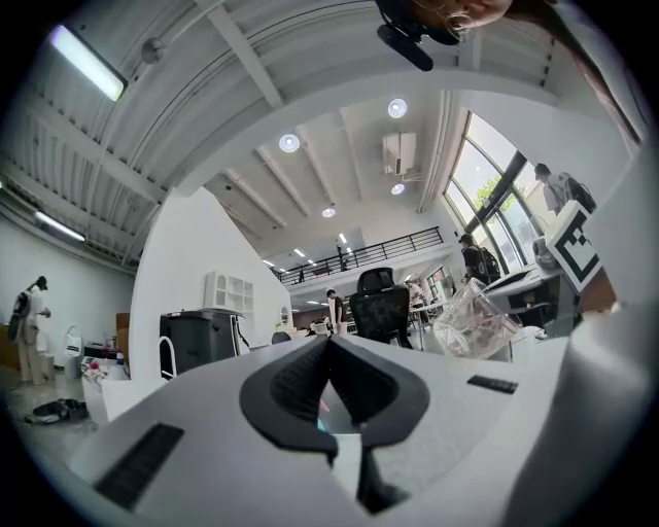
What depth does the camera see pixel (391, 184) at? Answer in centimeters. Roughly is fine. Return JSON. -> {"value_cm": 652}
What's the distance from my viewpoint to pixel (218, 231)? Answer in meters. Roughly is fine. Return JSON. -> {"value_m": 2.83}
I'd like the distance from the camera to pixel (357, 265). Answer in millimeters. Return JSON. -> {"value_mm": 6752}
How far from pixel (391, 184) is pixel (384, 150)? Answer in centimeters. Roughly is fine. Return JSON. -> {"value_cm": 256}
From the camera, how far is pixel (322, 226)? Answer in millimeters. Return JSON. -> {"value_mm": 7874}
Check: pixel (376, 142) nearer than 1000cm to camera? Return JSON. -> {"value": true}
